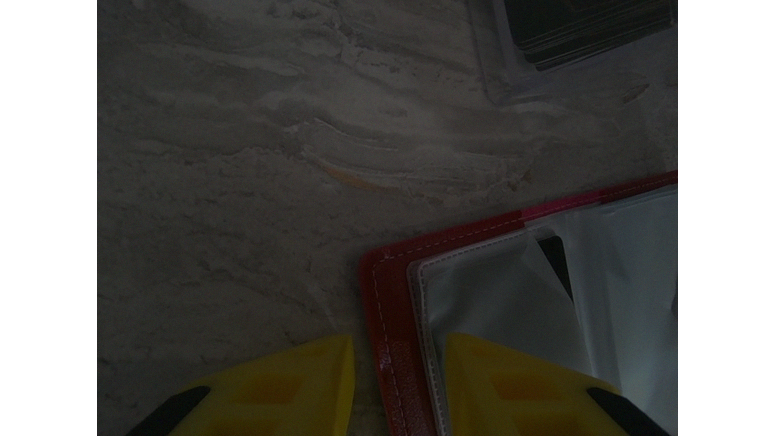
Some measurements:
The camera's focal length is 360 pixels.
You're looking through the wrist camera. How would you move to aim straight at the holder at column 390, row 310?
Just 0.1 inches left and 0.3 inches up.
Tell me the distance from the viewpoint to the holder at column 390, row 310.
3.7 inches, roughly.
